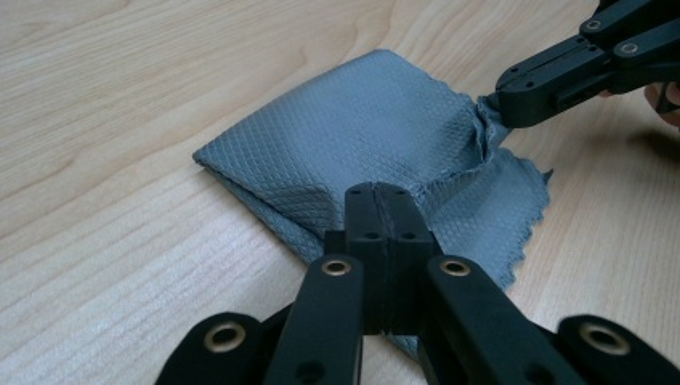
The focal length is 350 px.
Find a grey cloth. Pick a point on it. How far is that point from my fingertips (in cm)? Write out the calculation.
Where the fingertips would meet: at (369, 216), depth ~ 11.4 cm
Grey cloth: at (374, 124), depth ~ 14.2 cm
Forward = object depth - fingertip depth = 14.2 - 11.4 = 2.8 cm
Right of the fingertips ~ 0.4 cm
Down from the fingertips ~ -3.5 cm
Distance = sqrt(forward**2 + right**2 + down**2) = sqrt(2.8**2 + 0.4**2 + (-3.5)**2) = 4.5 cm
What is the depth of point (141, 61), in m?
0.179
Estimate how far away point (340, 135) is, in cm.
12.9
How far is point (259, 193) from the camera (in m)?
0.119
